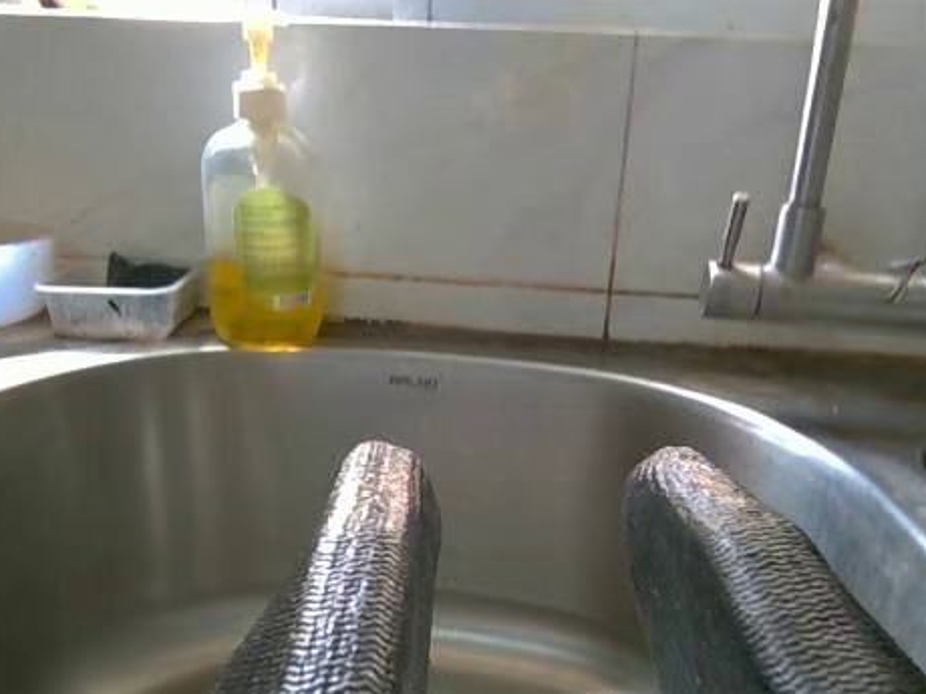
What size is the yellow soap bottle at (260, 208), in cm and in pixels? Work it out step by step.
True size ≈ 19.1 cm
Edges: (251, 17), (268, 348)
Size in the image = √((268 - 251)² + (348 - 17)²) = 331 px
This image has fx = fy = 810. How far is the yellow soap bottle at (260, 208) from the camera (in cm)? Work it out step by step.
Depth = focal length × true size / size in the image = 810 × 19.1 / 331 = 46.7 cm
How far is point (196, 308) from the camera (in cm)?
55.1
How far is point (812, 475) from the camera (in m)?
0.39
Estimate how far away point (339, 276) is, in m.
0.56
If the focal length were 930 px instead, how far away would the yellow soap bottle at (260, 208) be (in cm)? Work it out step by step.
Depth = focal length × true size / size in the image = 930 × 19.1 / 331 = 53.7 cm
